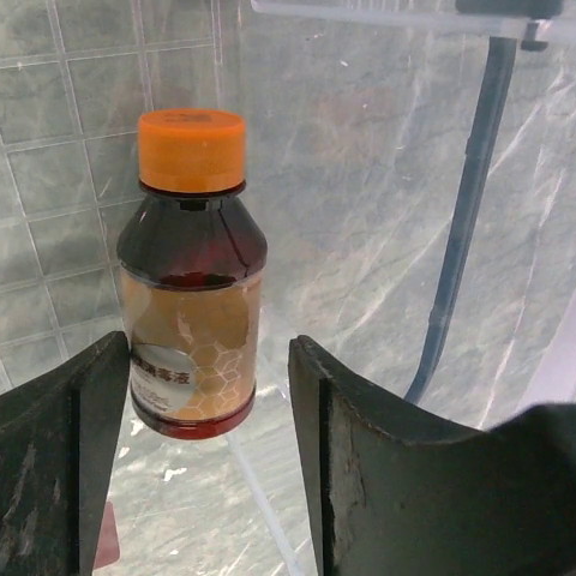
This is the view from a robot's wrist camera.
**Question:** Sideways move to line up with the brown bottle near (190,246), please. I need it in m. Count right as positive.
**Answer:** -0.006

